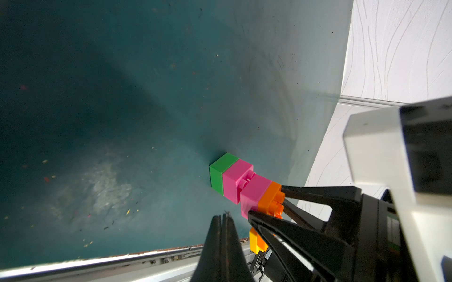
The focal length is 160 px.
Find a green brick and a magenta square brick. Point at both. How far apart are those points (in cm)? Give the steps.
Green brick: at (228, 159), depth ~ 18.3 cm
Magenta square brick: at (237, 172), depth ~ 16.4 cm
Gap across the image ~ 1.4 cm
Depth gap = 18.3 - 16.4 = 1.9 cm
Total distance = sqrt(gap across the image**2 + depth gap**2) = sqrt(1.4**2 + 1.9**2) = 2.4 cm
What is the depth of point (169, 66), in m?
0.113
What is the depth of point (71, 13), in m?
0.073
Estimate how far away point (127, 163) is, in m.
0.109
